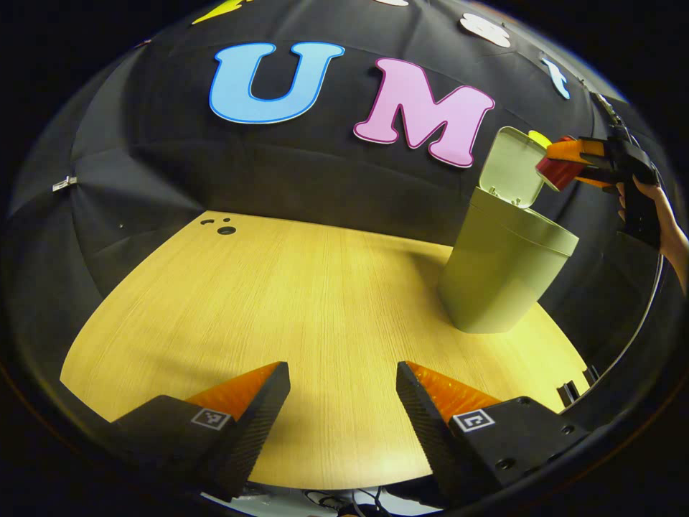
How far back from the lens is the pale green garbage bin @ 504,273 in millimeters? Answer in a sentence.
The camera is 319 mm from the pale green garbage bin @ 504,273.
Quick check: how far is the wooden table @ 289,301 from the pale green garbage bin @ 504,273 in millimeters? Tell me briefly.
381 mm or so.
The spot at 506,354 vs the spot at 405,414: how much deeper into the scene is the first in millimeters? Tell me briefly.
120 mm behind.
